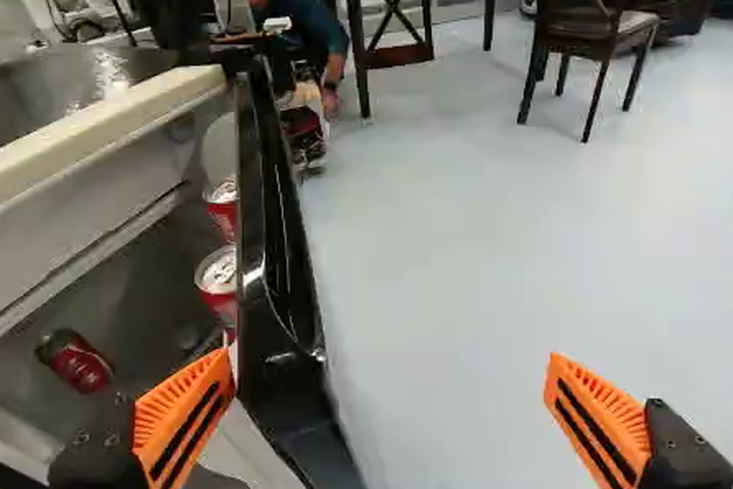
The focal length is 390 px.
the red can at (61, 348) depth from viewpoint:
22.0 in
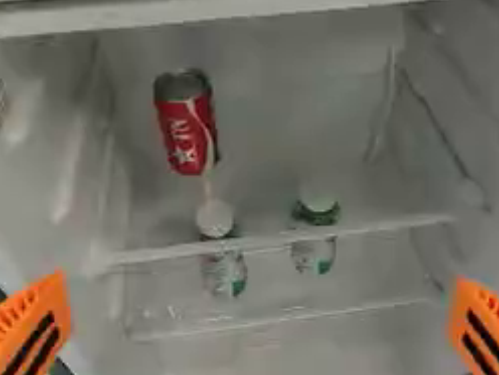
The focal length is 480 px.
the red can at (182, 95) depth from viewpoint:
18.2 in
